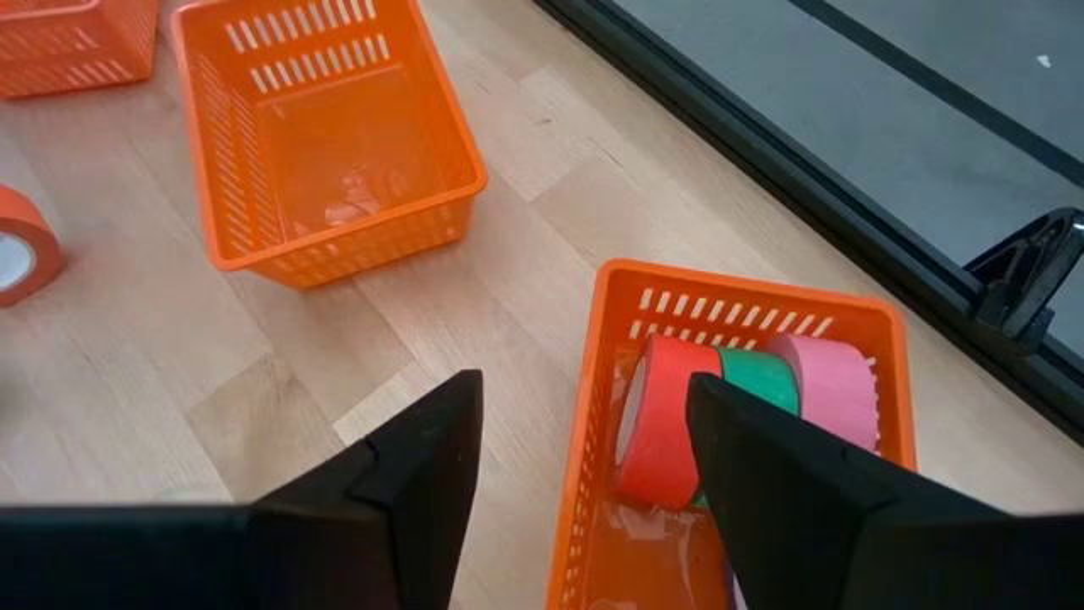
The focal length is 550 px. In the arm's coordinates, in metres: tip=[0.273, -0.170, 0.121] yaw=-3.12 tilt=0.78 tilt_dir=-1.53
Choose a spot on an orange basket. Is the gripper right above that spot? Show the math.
Orange basket: at (341, 170)
Going straight down, the gripper lands at: (576, 459)
Error right in the image ≈ -0.120 m
Error up in the image ≈ 0.158 m
Image right, in the arm's axes = (cos(yaw), sin(yaw)) = (cos(-3.12), sin(-3.12)) = (-1.000, -0.022)
Image up, in the arm's axes = (-sin(yaw), cos(yaw)) = (0.022, -1.000)
Move = error right · image right + error up · image up = -0.120 · (-1.000, -0.022) + 0.158 · (0.022, -1.000) = (0.123, -0.155) m
New position = tip + move = (0.273, -0.170) + (0.123, -0.155) = (0.396, -0.325) m
Distance to move = √(0.123² + (-0.155)²) = 0.198 m
Lined up (within 0.02 m)? 0.198 ≥ 0.02, so no
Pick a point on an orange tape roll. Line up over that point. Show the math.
Orange tape roll: at (31, 261)
Going straight down, the gripper lands at: (576, 459)
Error right in the image ≈ -0.253 m
Error up in the image ≈ 0.096 m
Image right, in the arm's axes = (cos(yaw), sin(yaw)) = (cos(-3.12), sin(-3.12)) = (-1.000, -0.022)
Image up, in the arm's axes = (-sin(yaw), cos(yaw)) = (0.022, -1.000)
Move = error right · image right + error up · image up = -0.253 · (-1.000, -0.022) + 0.096 · (0.022, -1.000) = (0.255, -0.090) m
New position = tip + move = (0.273, -0.170) + (0.255, -0.090) = (0.528, -0.260) m
Distance to move = √(0.255² + (-0.090)²) = 0.270 m
Lined up before the move (within 0.02 m)? 0.270 ≥ 0.02, so no
